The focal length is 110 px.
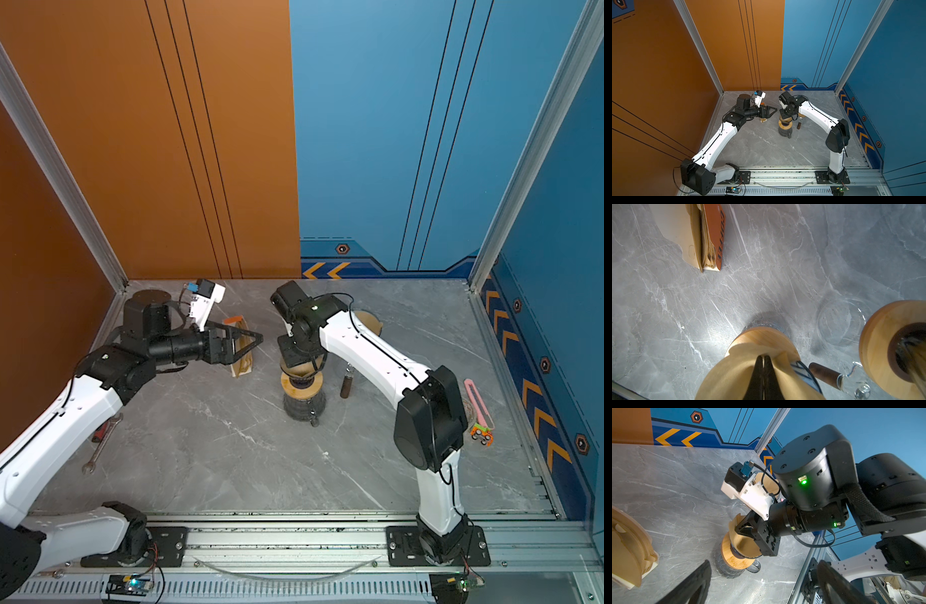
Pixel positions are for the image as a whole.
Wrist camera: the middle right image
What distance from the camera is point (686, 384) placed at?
264mm

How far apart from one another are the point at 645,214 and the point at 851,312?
0.490 m

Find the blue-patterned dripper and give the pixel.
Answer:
(804, 371)

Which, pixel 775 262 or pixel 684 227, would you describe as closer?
pixel 684 227

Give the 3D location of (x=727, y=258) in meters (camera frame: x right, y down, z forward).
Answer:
(-0.081, -0.083, 0.238)

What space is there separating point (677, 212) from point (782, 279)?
0.193 metres

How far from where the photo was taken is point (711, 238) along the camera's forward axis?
0.566 ft

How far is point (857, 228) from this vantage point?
0.221 m

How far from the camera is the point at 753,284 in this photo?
0.784 ft

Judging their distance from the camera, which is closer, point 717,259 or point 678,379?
point 717,259

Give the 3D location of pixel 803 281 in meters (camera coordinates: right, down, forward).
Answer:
(0.081, -0.034, 0.233)

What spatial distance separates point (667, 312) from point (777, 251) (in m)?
0.281

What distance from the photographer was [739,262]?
23.7 centimetres

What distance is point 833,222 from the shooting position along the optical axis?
222mm

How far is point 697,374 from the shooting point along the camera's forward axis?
0.261 metres

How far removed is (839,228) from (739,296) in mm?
244

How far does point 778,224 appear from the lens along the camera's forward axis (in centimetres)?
22.8

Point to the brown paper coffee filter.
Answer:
[730, 373]

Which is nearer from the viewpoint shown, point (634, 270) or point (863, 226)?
point (863, 226)
